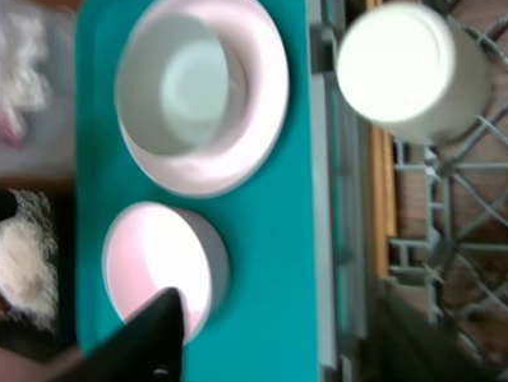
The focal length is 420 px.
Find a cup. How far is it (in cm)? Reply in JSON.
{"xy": [409, 64], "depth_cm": 19.1}
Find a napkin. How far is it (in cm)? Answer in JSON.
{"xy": [14, 59], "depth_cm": 45.2}
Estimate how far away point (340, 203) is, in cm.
25.7
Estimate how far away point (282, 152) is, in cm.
34.8
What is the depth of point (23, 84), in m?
0.46
